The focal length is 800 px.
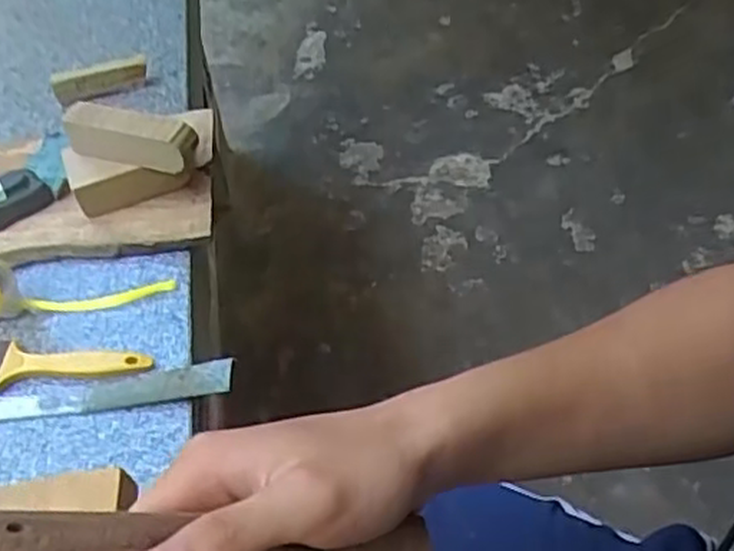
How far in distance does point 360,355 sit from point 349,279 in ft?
0.75

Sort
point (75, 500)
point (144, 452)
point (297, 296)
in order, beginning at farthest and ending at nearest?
point (297, 296) → point (144, 452) → point (75, 500)

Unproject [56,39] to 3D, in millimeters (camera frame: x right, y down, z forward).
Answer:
(-361, -274, 923)

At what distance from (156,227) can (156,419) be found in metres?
0.19

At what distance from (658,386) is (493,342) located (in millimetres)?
971

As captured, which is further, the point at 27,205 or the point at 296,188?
the point at 296,188

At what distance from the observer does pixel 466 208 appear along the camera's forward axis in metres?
1.55

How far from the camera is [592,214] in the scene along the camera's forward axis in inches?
59.26

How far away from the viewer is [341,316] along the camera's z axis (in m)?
1.37

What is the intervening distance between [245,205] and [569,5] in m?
0.89

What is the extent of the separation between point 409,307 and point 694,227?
21.41 inches

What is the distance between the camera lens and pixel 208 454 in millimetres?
294

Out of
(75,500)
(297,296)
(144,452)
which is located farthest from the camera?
(297,296)

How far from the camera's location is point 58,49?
0.91 m

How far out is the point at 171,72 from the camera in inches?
33.41

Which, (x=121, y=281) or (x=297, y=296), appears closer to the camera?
(x=121, y=281)

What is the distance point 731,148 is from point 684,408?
1.32 m

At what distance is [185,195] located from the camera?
0.70 m

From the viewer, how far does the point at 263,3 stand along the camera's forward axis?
2.13m

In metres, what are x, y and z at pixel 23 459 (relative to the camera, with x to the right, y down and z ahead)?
(-0.239, 0.129, 0.553)

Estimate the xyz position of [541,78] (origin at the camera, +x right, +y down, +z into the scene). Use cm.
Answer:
(38.2, -43.2, 176.1)

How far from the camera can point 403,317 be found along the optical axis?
1.34 meters
